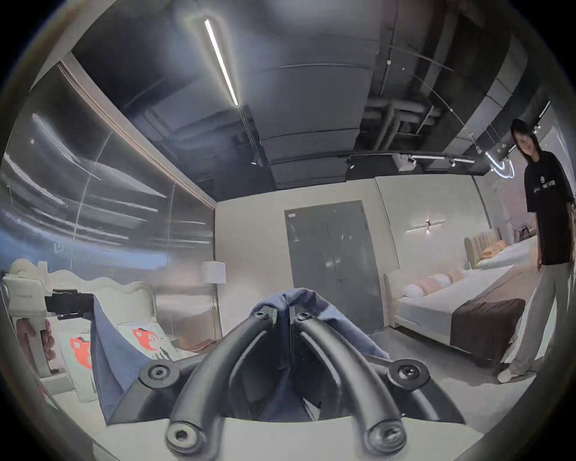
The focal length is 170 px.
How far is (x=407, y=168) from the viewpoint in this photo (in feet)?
9.690

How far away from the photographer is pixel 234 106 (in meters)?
1.310

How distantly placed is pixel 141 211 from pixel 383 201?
147.11 inches

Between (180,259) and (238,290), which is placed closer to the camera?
(180,259)

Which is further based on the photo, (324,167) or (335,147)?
(324,167)

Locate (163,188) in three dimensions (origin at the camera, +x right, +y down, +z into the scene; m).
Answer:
(-1.626, -0.554, 1.794)

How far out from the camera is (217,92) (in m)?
1.434

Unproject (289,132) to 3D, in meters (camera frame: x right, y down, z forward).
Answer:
(0.020, -1.213, 1.868)

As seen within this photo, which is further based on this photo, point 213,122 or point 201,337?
point 213,122

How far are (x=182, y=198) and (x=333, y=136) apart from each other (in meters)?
2.326

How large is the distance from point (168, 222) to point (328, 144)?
2.387 metres

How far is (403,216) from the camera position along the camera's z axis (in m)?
2.761

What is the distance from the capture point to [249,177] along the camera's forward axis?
335.7 cm

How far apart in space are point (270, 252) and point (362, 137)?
3.092 meters

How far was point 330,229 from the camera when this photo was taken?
288.5 centimetres

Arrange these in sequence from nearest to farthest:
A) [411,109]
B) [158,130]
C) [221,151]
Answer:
1. [158,130]
2. [411,109]
3. [221,151]

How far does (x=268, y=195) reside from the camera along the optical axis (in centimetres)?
318.0

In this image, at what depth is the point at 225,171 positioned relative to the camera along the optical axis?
11.419ft

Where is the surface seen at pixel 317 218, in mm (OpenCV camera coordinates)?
(513, -219, 2960)

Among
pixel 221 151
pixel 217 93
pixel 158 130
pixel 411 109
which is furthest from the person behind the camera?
pixel 221 151

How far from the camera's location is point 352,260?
8.882 feet

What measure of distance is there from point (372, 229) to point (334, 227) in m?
0.703

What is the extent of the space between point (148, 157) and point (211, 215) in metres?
1.721
